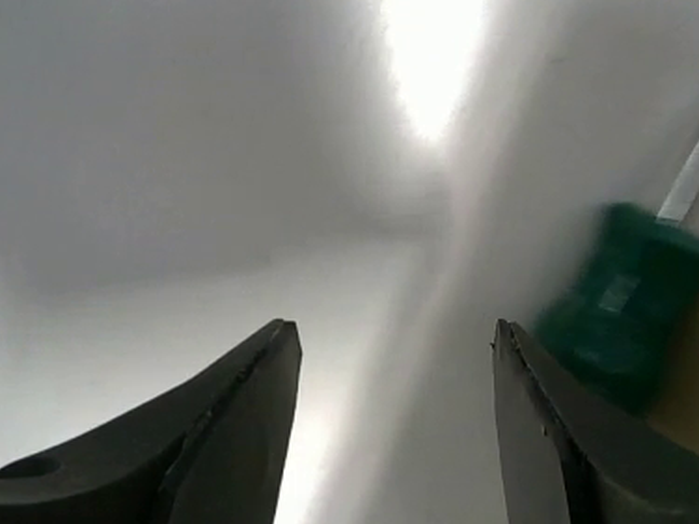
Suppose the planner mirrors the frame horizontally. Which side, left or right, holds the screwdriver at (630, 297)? left
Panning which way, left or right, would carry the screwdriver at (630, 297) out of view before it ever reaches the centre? left
